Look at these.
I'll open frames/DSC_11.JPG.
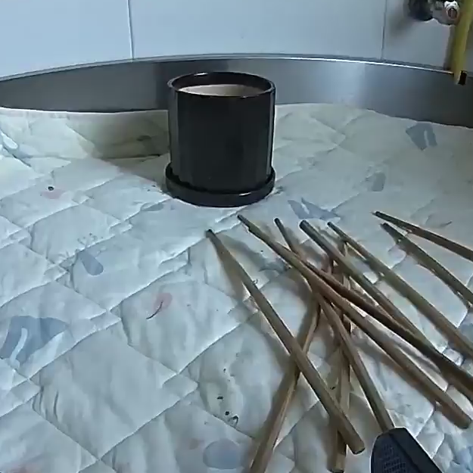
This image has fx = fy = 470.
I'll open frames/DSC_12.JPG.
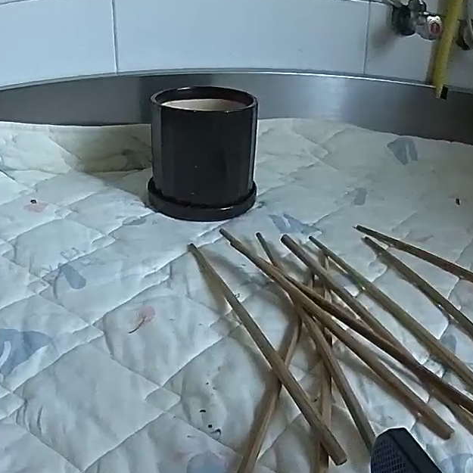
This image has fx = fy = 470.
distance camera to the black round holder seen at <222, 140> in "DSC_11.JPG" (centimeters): 41
